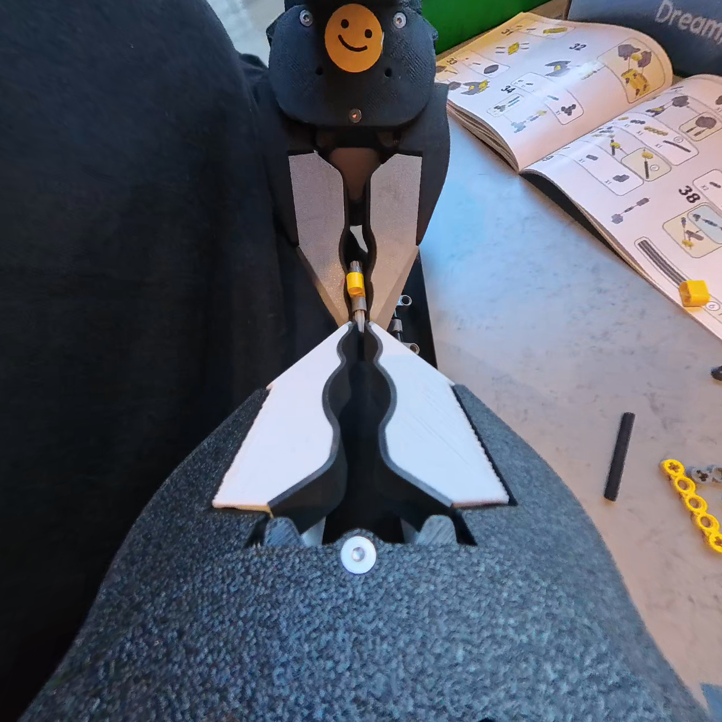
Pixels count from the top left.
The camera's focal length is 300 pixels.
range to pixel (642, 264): 18.8 centimetres
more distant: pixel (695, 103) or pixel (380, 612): pixel (695, 103)
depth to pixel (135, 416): 10.4 centimetres
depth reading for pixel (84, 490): 9.3 centimetres
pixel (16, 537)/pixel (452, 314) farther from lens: pixel (452, 314)
